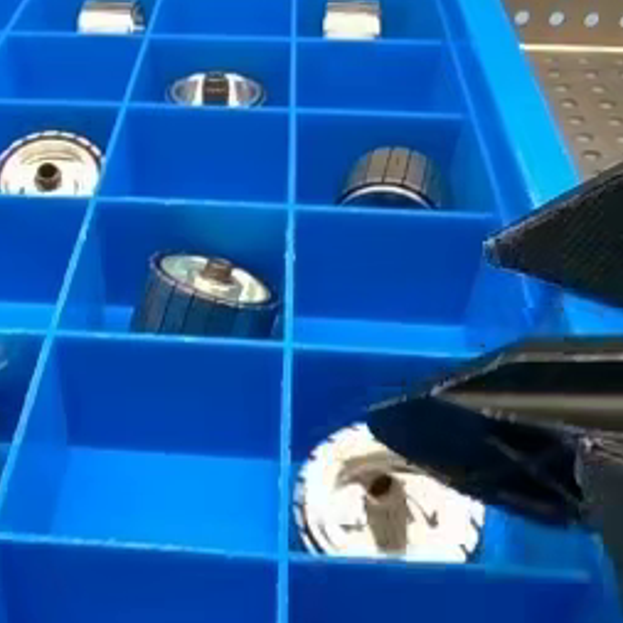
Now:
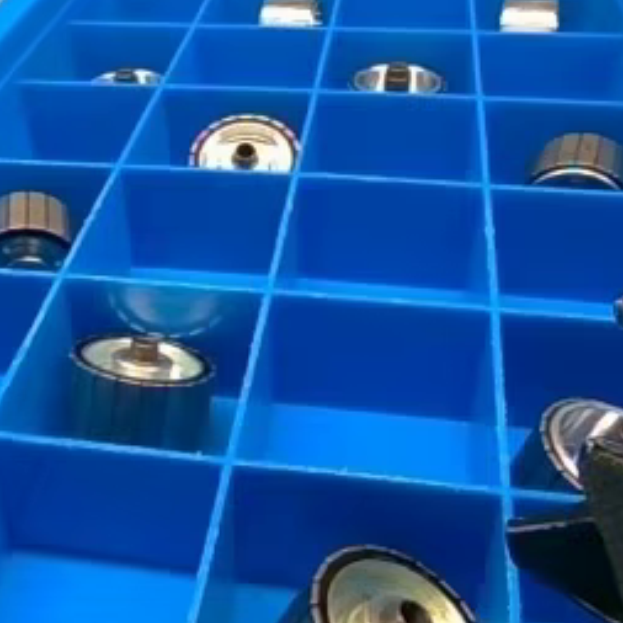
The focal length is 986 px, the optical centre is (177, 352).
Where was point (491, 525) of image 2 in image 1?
[270, 594]
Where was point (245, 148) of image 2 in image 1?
[47, 169]
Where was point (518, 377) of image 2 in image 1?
[307, 420]
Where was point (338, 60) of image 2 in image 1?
[153, 70]
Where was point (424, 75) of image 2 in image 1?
[243, 84]
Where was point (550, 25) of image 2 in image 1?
[372, 31]
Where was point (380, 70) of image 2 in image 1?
[197, 80]
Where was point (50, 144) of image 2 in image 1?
out of view
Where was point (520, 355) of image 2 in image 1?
[311, 395]
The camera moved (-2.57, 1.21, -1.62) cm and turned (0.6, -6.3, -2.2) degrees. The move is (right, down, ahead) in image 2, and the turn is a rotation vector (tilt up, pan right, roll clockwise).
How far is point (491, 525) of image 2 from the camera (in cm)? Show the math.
In image 1: (270, 594)
Lens distortion: small
With the camera's turn undone = (270, 594) rotated by (-0.6, 6.3, 2.2) degrees = (372, 615)
Parallax in x = 372 - 491 = -119 px
Pixels from centre = 372 - 177 = 195 px
Depth = (focal length · move right - pixels from centre · move ahead) / parallax = (986 · (-2.57) - 195 · (-1.62)) / (-119) = (-2534.02 - (-315.9)) / (-119) = -2218.12 / (-119) = 18.6 cm
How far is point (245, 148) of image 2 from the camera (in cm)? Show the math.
In image 1: (47, 169)
Lens distortion: small
With the camera's turn undone = (47, 169) rotated by (-0.6, 6.3, 2.2) degrees = (163, 178)
Parallax in x = 163 - 245 = -82 px
Pixels from centre = 163 - 177 = -14 px
Depth = (focal length · move right - pixels from centre · move ahead) / parallax = (986 · (-2.57) - (-14) · (-1.62)) / (-82) = (-2534.02 - 22.68) / (-82) = -2556.7 / (-82) = 31.2 cm
